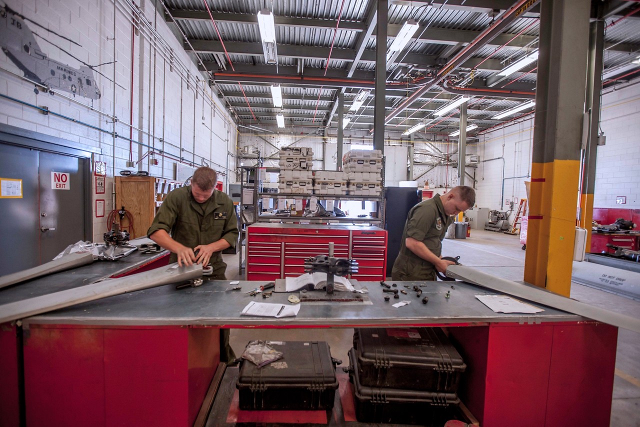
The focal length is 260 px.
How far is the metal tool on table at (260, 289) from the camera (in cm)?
175.0
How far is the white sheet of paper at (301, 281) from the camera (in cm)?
180.9
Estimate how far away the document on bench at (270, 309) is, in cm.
141.1
